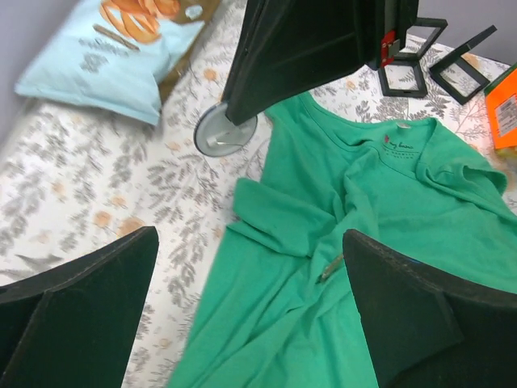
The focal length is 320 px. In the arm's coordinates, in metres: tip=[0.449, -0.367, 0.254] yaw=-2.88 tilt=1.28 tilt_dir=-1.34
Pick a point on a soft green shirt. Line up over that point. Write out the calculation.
Soft green shirt: pixel (412, 187)
Going straight down, the gripper lands at: (230, 290)
Offset right in the picture ~ 0.242 m
Offset up in the picture ~ 0.137 m
Picture right, in the arm's axes = (cos(yaw), sin(yaw)) = (cos(-2.88), sin(-2.88)) = (-0.966, -0.259)
Picture up, in the arm's axes = (-sin(yaw), cos(yaw)) = (0.259, -0.966)
Move = offset right * picture right + offset up * picture up = 0.242 * (-0.966, -0.259) + 0.137 * (0.259, -0.966) = (-0.198, -0.195) m
Target = tip + move = (0.449, -0.367) + (-0.198, -0.195) = (0.251, -0.562) m
Distance to move = sqrt((-0.198)**2 + (-0.195)**2) = 0.278 m
Lined up before the move (within 0.02 m)? 0.278 >= 0.02, so no
